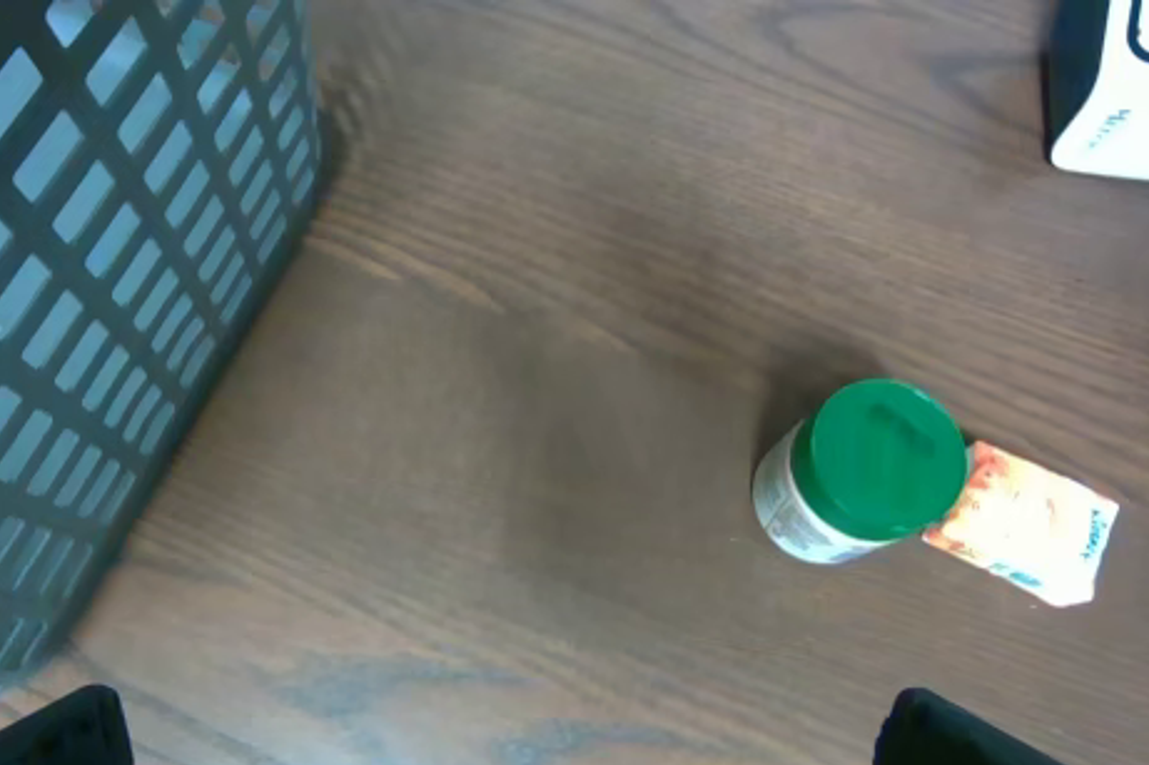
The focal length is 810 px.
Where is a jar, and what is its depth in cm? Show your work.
Pixel: (858, 482)
Opposite edges: (782, 547), (942, 409)
Span in pixels = √((942 − 782)² + (547 − 409)²) = 211 px
True span ≈ 9.4 cm
Depth = focal length × true span / span in pixels = 810 × 9.4 / 211 = 36.1 cm
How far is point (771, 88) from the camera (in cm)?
48.8
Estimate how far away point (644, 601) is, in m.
0.40
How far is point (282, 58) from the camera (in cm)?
32.7
